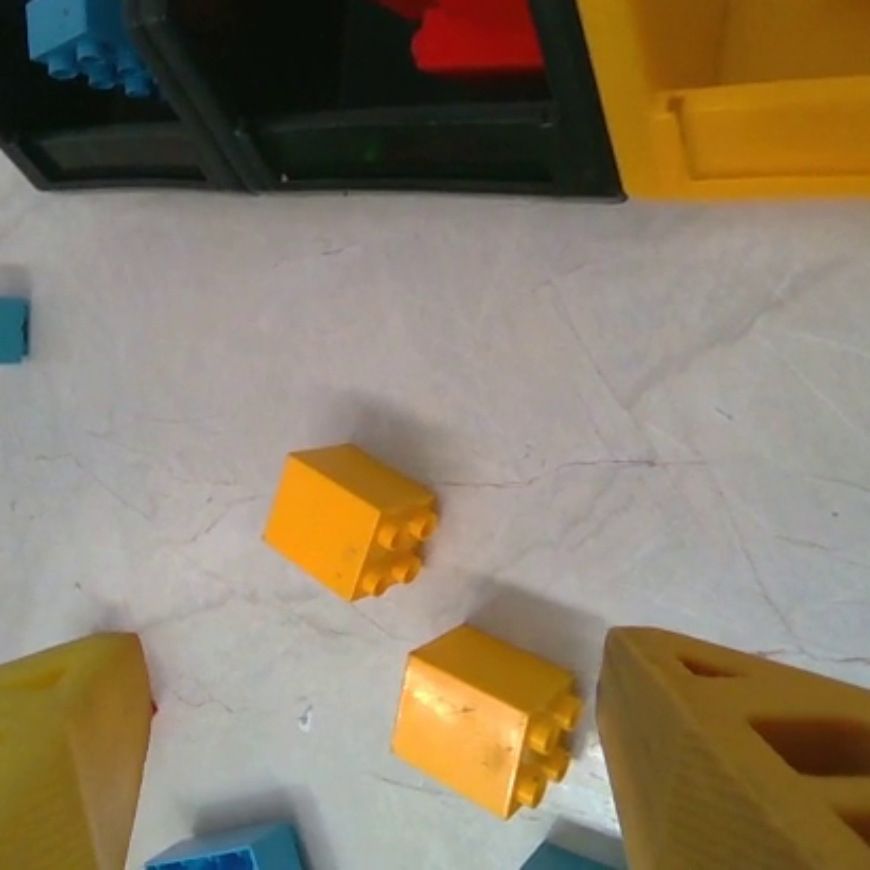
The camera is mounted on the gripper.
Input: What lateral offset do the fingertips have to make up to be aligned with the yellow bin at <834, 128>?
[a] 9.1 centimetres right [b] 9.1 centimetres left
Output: [a] 9.1 centimetres right
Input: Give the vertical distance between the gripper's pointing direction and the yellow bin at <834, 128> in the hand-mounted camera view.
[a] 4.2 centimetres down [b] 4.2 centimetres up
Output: [b] 4.2 centimetres up
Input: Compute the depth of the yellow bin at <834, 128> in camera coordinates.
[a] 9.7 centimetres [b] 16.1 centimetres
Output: [b] 16.1 centimetres
